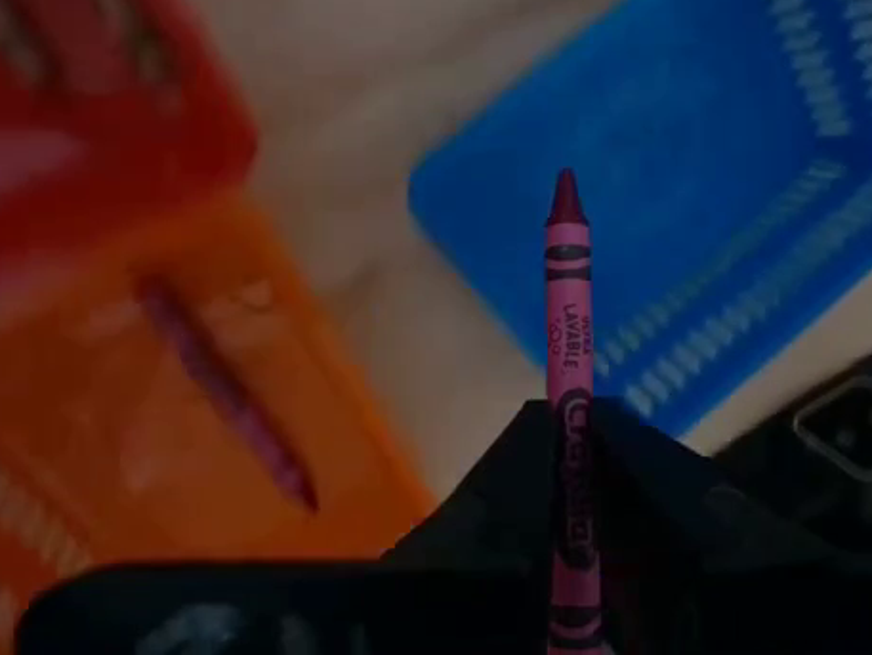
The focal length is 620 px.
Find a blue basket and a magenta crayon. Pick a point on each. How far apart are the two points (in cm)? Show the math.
Blue basket: pixel (752, 113), depth ≈ 22.6 cm
Magenta crayon: pixel (205, 365), depth ≈ 19.0 cm
Gap across the image ≈ 20.4 cm
Depth gap = 22.6 − 19.0 = 3.6 cm
Straight-line distance = √(gap across the image² + depth gap²) = √(20.4² + 3.6²) = 20.7 cm
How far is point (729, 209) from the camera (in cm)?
23.7
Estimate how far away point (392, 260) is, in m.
0.202
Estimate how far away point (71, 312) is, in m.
0.173
